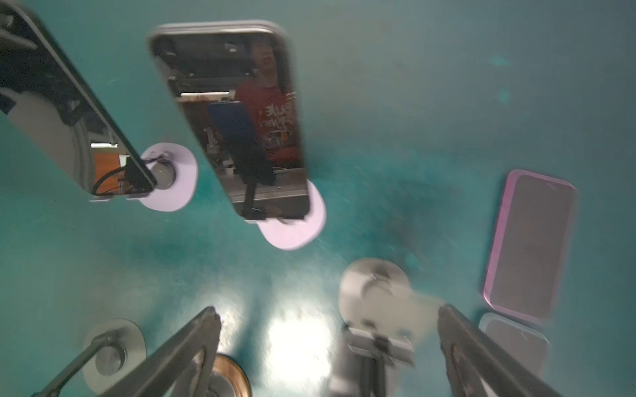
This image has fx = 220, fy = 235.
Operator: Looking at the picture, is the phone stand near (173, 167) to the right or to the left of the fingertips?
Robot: left
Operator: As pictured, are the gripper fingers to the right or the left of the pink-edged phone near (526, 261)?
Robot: left
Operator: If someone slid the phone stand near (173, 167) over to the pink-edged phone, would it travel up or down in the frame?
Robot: down
